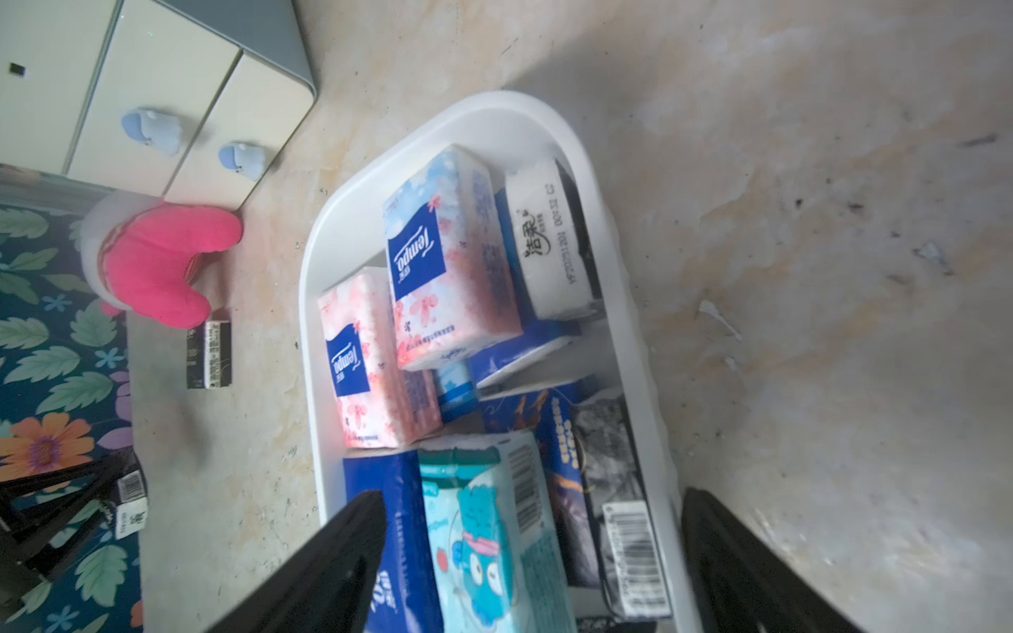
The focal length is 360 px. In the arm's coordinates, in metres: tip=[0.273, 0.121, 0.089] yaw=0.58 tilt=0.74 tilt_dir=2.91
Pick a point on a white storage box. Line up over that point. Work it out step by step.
White storage box: at (313, 258)
Spot straight below the gripper: (572, 470)
Gap right in the picture ≈ -0.135 m
Gap up in the picture ≈ 0.079 m
Picture right, in the arm's axes = (cos(yaw), sin(yaw)) = (cos(0.58), sin(0.58)) = (0.836, 0.548)
Picture up, in the arm's axes = (-sin(yaw), cos(yaw)) = (-0.548, 0.836)
Move = gap right · picture right + gap up · picture up = -0.135 · (0.836, 0.548) + 0.079 · (-0.548, 0.836) = (-0.156, -0.008) m
New position = tip + move = (0.273, 0.121) + (-0.156, -0.008) = (0.117, 0.113) m
Distance to move = √((-0.156)² + (-0.008)²) = 0.156 m
Lined up already (within 0.02 m)? 0.156 ≥ 0.02, so no
